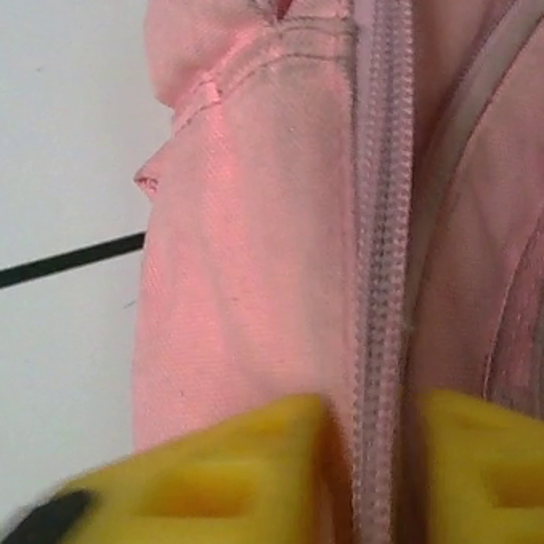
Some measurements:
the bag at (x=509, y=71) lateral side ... right
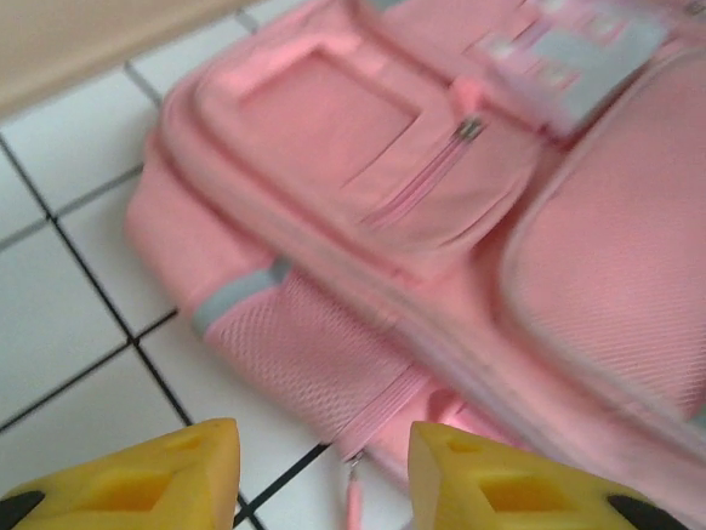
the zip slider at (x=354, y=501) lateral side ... right
